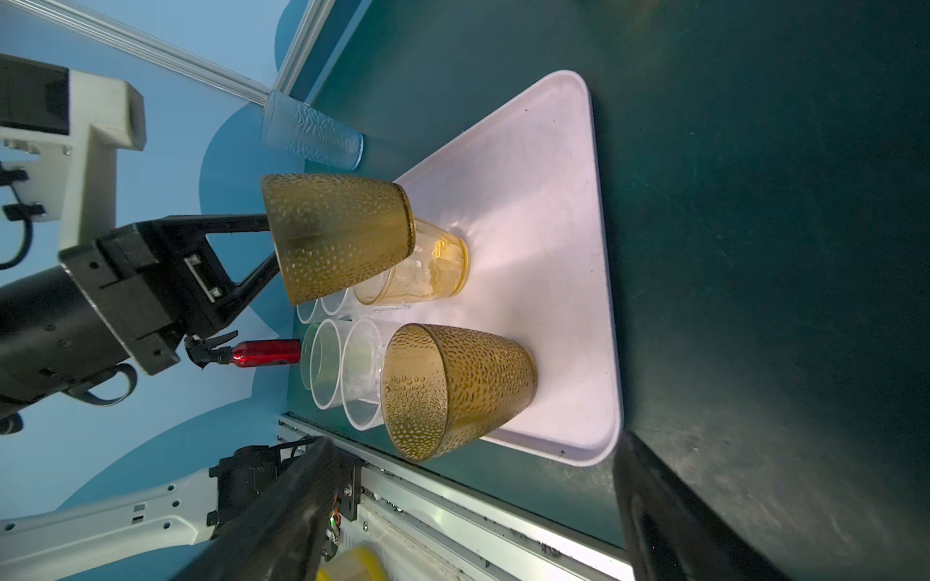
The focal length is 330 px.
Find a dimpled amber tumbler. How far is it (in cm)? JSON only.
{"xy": [457, 376], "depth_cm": 18.5}
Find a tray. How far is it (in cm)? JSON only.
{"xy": [508, 186], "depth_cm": 29.6}
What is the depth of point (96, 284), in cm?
14.6
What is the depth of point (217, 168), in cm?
74.7
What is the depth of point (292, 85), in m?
0.750
